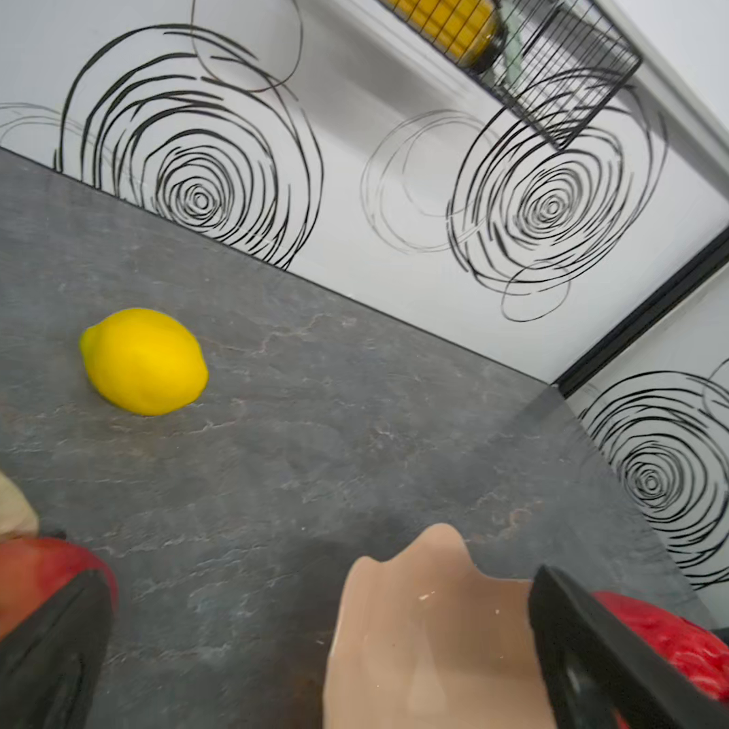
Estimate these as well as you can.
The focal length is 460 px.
A horizontal line sweeps down the photo from the top edge. Which of the lemon or the red apple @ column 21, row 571 does it touch first?
A. the lemon B. the red apple
A. the lemon
If the robot's rightward approach in the camera view was meant to end in line with the lemon, which error did it make, overshot or stopped short?
A. stopped short B. overshot
B. overshot
Rotate this image 180 degrees: would the red apple then appear lower than the lemon?
A. no B. yes
A. no
From the camera's view, which side of the gripper, left or right, is opposite the side the red apple is on?
A. right B. left
A. right
If the gripper must move toward the red apple, should it shift right or left in the camera image?
A. left B. right
A. left
If the gripper pushed the lemon sideways away from itself, which way would the lemon slide, left or right, from the camera's view?
A. left B. right
A. left
